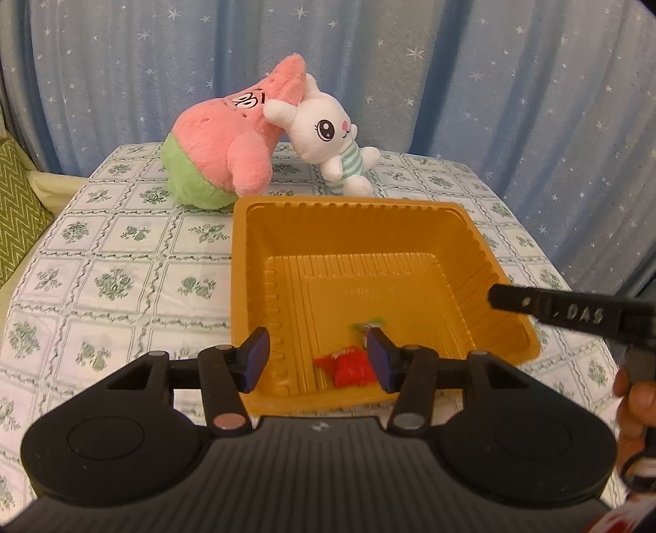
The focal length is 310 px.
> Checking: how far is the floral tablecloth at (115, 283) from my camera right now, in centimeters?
Depth: 28.2 centimeters.
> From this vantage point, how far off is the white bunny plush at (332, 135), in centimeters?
37.8 centimeters from the camera.
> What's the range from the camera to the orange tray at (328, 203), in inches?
Roughly 12.4 inches from the viewpoint.
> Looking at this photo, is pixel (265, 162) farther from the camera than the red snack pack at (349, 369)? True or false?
true
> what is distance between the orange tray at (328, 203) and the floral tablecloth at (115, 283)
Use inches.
Around 9.9 inches, point to point.
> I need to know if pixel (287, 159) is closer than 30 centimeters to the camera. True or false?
false
